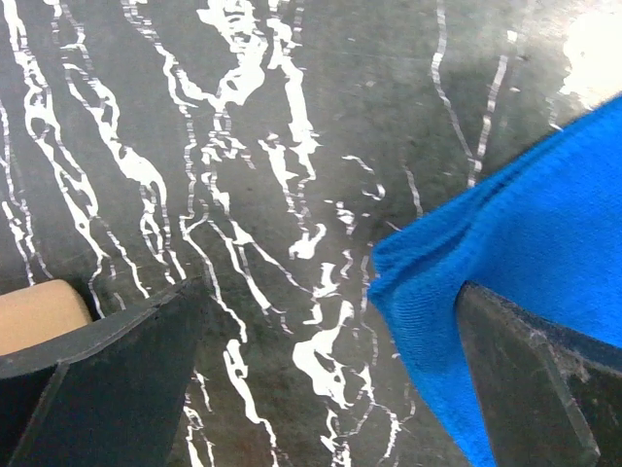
Along where the gripper points, the separation between its tips and the blue towel at (603, 233) is 0.3 in.
Lining my fingers up with the blue towel at (603, 233) takes a sideways move of 3.6 in right.
